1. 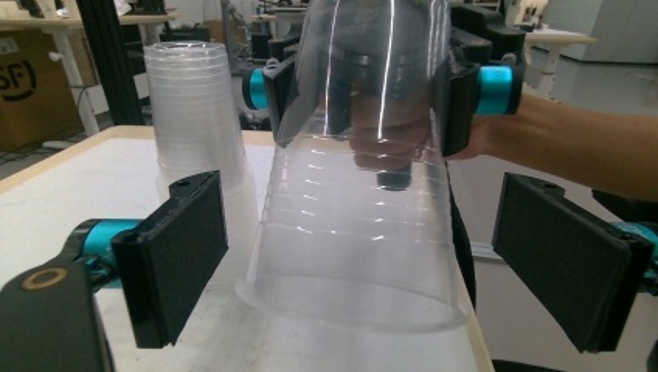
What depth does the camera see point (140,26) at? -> 8.0 ft
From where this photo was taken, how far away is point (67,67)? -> 5.5 ft
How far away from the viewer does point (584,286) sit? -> 0.2 ft
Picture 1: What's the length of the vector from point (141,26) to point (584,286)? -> 9.8 ft
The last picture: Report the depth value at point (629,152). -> 0.9 ft
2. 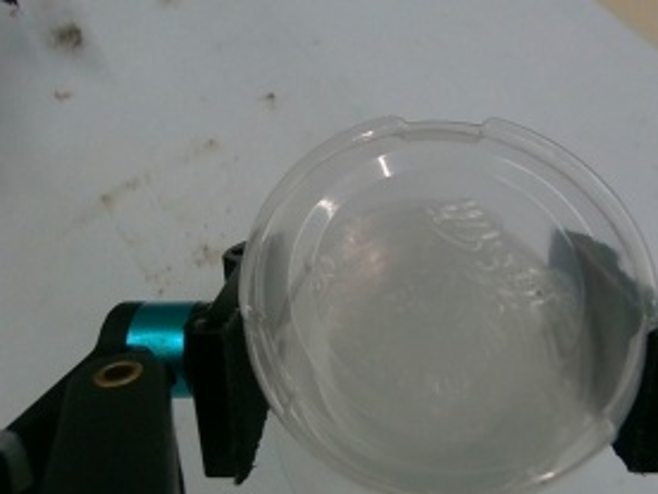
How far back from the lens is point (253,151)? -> 1.1 ft
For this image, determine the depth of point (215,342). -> 0.3 ft
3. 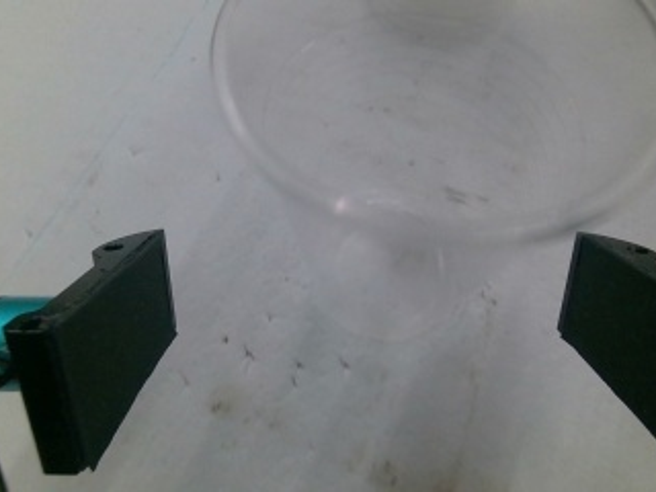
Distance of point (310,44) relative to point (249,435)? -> 0.5 ft
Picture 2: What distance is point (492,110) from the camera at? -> 1.1 ft
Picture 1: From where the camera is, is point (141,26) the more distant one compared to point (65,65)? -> yes
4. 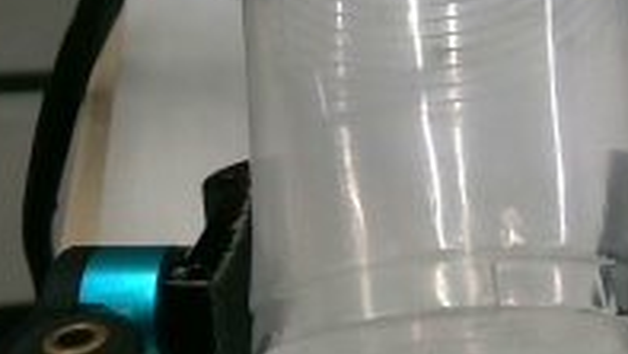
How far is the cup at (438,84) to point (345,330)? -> 0.1 ft
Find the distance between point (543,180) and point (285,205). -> 0.1 ft
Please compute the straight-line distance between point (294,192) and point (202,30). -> 1.1 ft
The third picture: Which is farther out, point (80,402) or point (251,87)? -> point (251,87)
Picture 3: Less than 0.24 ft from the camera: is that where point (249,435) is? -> no
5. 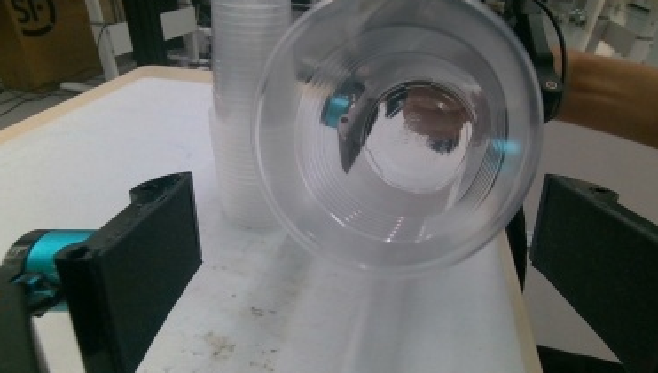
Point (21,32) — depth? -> 6.1 ft
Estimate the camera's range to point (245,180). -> 0.9 ft
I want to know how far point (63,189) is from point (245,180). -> 0.6 ft
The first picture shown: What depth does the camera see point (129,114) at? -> 3.9 ft
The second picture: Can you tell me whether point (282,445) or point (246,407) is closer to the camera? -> point (246,407)
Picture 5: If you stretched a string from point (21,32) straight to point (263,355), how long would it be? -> 7.6 ft
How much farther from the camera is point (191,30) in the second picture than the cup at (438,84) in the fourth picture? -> 1.0 ft
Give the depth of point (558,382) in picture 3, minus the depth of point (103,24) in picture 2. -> -0.8 ft
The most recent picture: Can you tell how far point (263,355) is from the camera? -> 0.7 ft
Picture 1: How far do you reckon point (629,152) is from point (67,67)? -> 7.2 ft
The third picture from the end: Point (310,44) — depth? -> 0.6 ft
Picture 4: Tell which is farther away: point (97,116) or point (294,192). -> point (97,116)
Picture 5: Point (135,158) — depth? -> 1.3 ft
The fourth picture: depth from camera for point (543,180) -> 0.2 ft
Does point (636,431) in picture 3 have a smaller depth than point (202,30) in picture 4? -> yes
